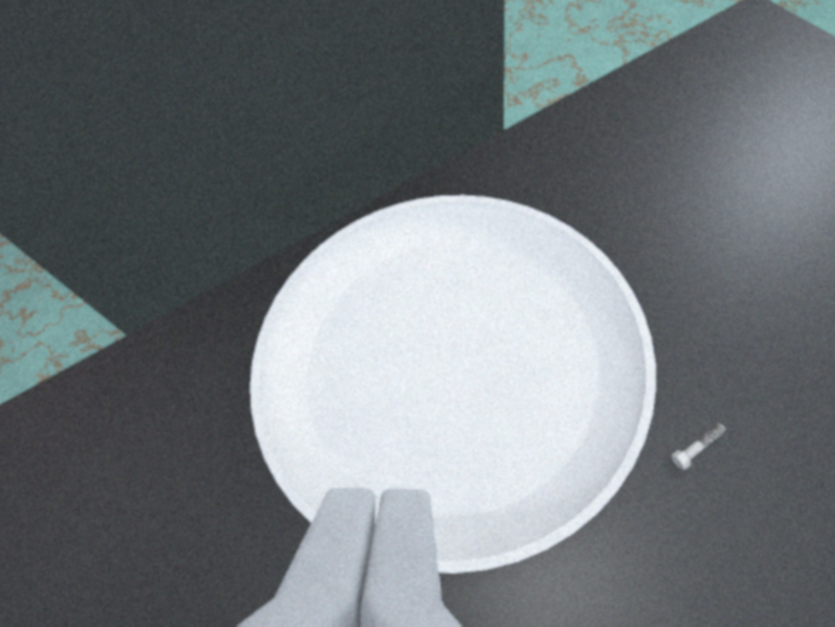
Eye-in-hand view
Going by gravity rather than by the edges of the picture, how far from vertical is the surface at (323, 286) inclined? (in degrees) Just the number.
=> 60
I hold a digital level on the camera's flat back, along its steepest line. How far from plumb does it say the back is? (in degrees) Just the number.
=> 60
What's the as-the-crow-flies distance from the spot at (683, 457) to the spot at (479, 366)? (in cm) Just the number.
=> 9.4
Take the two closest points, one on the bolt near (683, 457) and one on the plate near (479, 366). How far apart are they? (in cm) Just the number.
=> 1.8
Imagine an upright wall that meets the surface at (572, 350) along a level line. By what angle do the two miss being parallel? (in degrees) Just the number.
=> 90
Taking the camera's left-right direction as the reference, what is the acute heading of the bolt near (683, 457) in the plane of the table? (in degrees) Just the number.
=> 33
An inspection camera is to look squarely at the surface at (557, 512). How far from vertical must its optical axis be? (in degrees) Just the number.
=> 36
